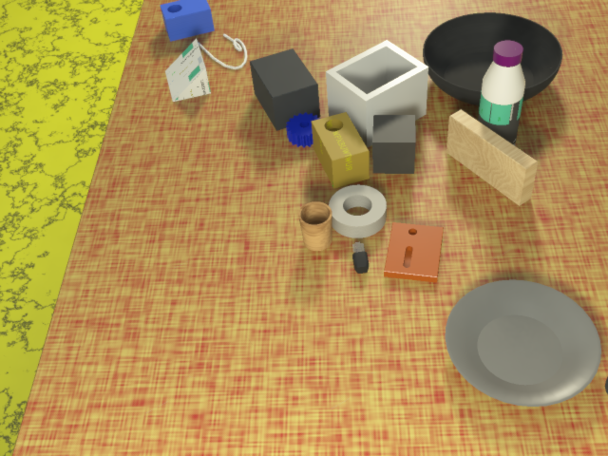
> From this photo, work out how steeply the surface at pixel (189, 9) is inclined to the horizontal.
2°
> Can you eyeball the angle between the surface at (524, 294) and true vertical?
61°
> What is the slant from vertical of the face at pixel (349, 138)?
90°
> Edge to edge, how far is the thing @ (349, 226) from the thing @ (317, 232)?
7 mm
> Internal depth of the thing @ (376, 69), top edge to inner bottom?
63 mm
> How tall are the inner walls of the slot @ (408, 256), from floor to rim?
7 mm
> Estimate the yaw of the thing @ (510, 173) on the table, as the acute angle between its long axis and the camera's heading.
31°
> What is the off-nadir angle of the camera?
43°
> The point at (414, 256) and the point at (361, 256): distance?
56 mm
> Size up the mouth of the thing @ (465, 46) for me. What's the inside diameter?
168 mm
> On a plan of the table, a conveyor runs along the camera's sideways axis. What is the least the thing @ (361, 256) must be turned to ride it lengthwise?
85°
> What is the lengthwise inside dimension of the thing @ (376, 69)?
79 mm
